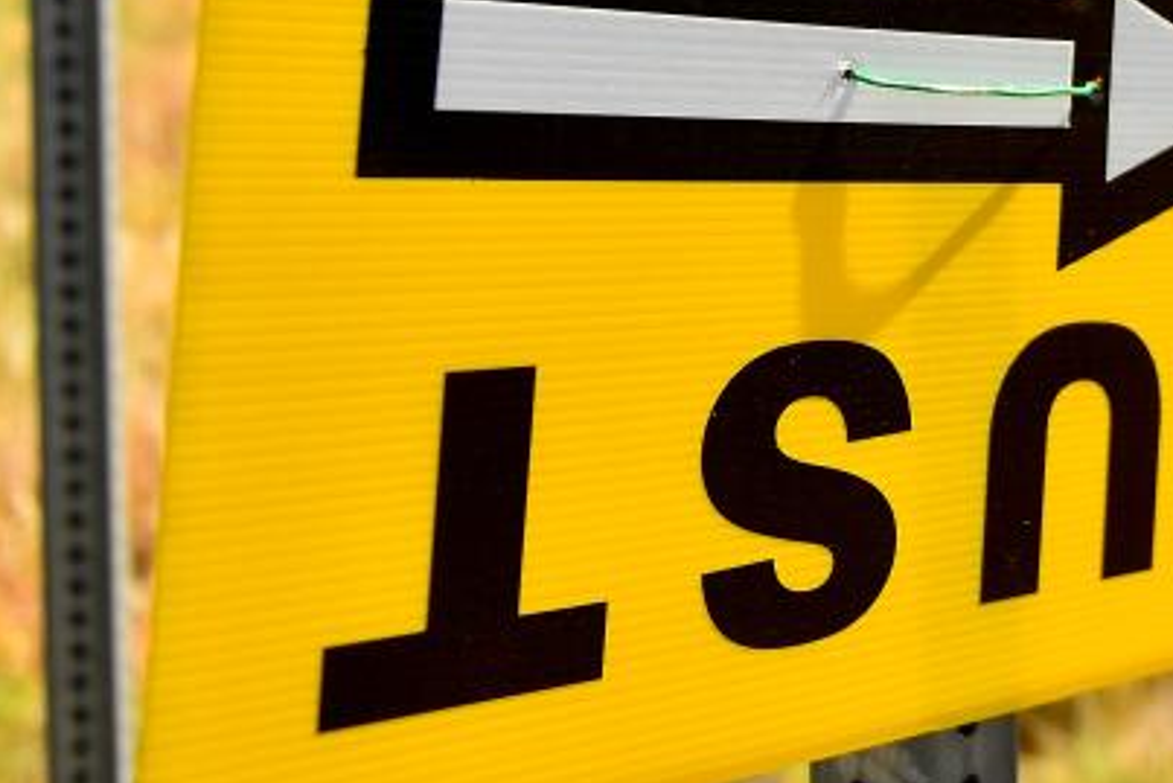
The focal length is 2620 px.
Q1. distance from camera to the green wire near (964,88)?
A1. ~40.0 in

